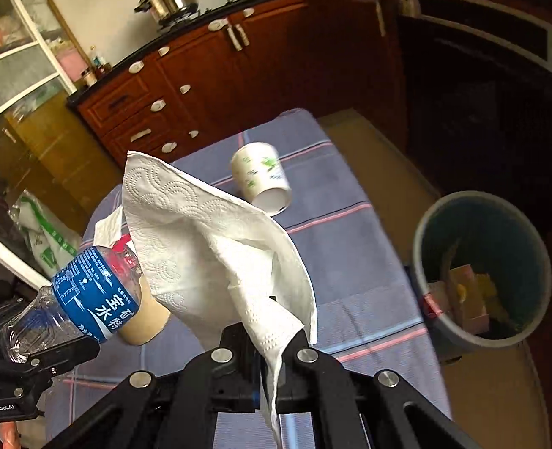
Question: Find the distance between the white paper towel seen at x=198, y=238 and the camera. (Unit: centimeters) Answer in a sentence. Don't guess: give "NOT_FOUND" if it isn't shown.
Answer: The camera is 11.7 cm from the white paper towel seen at x=198, y=238.

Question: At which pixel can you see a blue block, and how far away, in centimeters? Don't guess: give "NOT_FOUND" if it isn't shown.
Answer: NOT_FOUND

Question: Which is nearest the camera out of the spot at pixel x=140, y=358 and the spot at pixel x=114, y=307? Tell me briefly.
Answer: Looks like the spot at pixel x=114, y=307.

